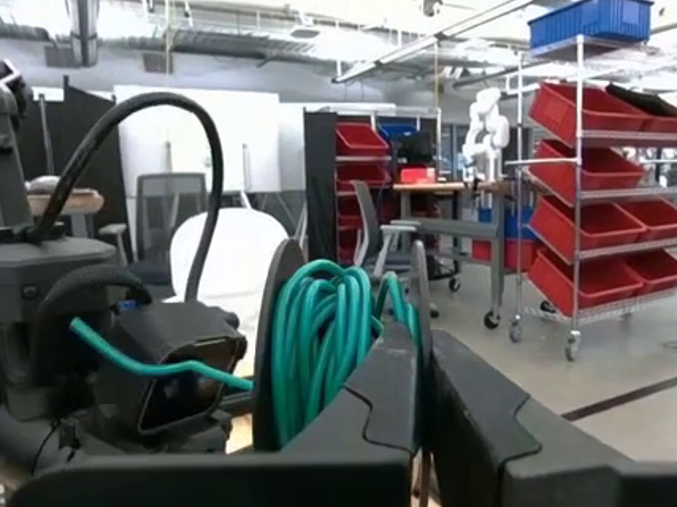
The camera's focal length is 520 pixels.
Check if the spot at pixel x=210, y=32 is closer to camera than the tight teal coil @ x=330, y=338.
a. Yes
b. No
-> b. No
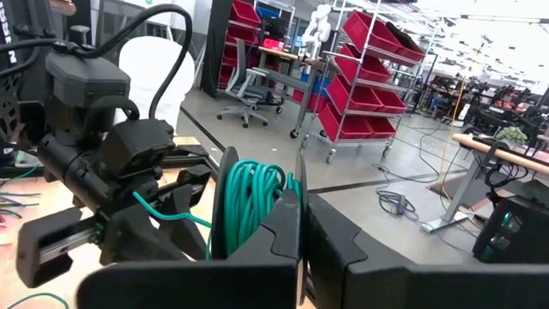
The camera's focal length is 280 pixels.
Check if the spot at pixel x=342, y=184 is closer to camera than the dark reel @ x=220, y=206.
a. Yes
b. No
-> b. No
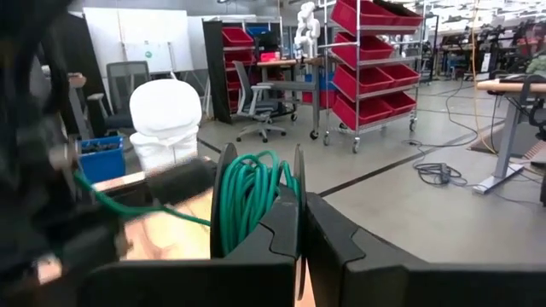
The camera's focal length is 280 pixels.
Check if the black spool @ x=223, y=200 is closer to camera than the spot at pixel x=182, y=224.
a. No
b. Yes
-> b. Yes
